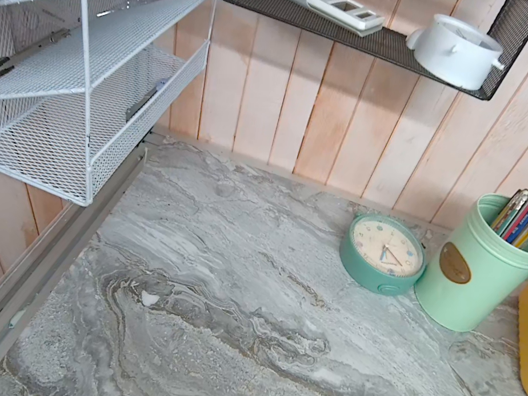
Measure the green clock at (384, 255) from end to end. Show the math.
True size ≈ 11.4 cm
Endpoints: (347, 233), (419, 276)
Size in the image = √((419 − 347)² + (276 − 233)²) = 84 px
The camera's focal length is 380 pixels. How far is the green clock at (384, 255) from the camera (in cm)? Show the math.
Depth = focal length × true size ÷ size in the image = 380 × 11.4 ÷ 84 = 51.6 cm
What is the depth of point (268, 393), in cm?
41.4
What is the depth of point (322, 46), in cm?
57.1
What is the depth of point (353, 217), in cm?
63.5
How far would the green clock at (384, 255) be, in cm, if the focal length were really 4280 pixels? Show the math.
Depth = focal length × true size ÷ size in the image = 4280 × 11.4 ÷ 84 = 580.9 cm
